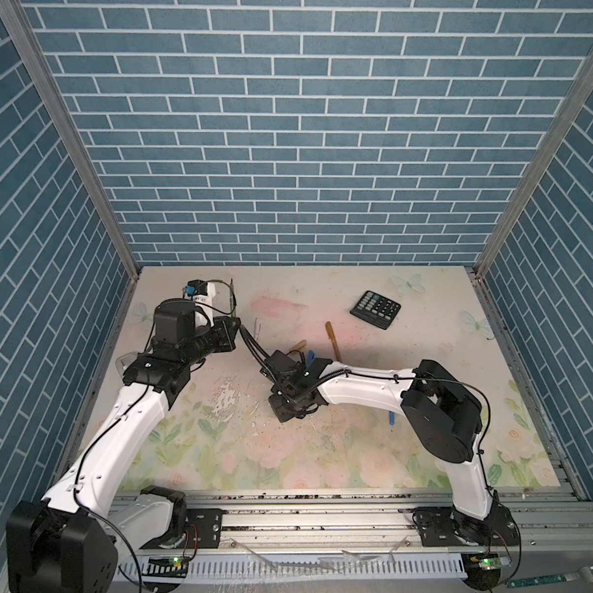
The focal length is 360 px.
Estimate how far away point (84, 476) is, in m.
0.43
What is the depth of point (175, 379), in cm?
56.1
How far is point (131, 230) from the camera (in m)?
1.15
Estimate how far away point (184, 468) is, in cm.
83.7
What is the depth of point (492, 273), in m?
1.23
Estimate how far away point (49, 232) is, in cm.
84.8
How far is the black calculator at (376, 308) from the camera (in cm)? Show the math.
Physical size ≈ 12.1 cm
Endpoints: (357, 299), (394, 318)
Size in the image = √((394 - 357)² + (318 - 299)²) = 42 px
Distance from the camera = focal length × physical size / size in the image = 360 × 12.1 / 42 = 103.7 cm
